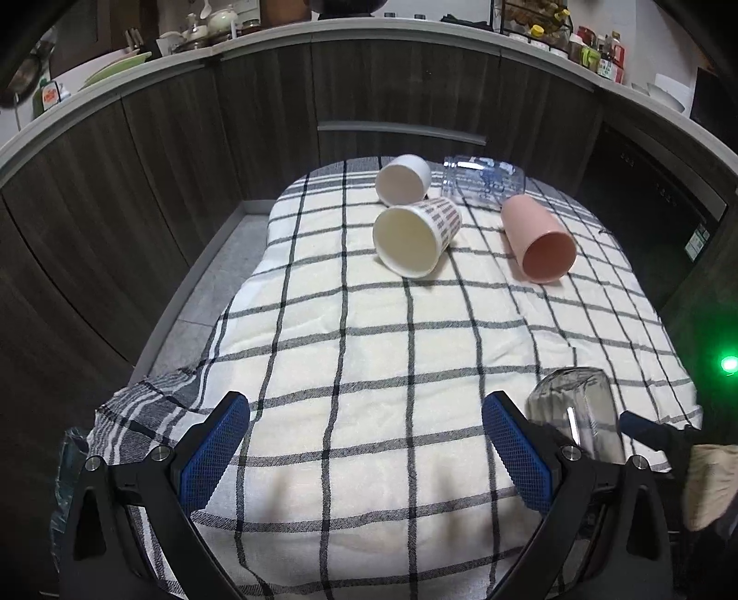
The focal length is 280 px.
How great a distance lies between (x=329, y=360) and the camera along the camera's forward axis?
0.228 metres

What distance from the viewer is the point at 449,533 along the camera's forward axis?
0.469ft

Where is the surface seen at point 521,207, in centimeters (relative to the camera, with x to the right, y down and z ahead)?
(19.0, -12.7, 29.0)

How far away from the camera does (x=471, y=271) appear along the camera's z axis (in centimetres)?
29.7

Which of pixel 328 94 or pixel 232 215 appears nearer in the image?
pixel 328 94

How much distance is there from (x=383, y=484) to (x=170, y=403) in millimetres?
173

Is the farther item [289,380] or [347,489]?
[289,380]

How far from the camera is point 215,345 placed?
0.774 ft

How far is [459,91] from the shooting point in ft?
2.176

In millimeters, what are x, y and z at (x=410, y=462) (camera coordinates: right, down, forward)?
(32, 105, 177)

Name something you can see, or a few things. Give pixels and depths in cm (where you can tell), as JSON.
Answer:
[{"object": "pink cup", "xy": [537, 237], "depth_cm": 24.5}, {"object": "grey floor strip", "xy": [216, 276], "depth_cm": 98.4}, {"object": "clear printed glass", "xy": [485, 177]}, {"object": "plain white cup", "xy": [402, 179], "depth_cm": 33.4}, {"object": "cloth", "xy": [369, 369], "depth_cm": 22.4}, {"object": "worktop", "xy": [415, 36]}]

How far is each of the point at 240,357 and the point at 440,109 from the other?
0.937 metres

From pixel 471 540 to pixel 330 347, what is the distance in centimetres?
19.1

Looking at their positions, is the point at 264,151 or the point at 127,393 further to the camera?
the point at 264,151

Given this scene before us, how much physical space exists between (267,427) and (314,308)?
0.385ft

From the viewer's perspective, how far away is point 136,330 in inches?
25.10

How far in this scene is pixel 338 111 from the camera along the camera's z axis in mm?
788

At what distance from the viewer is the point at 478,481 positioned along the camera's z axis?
16.6cm
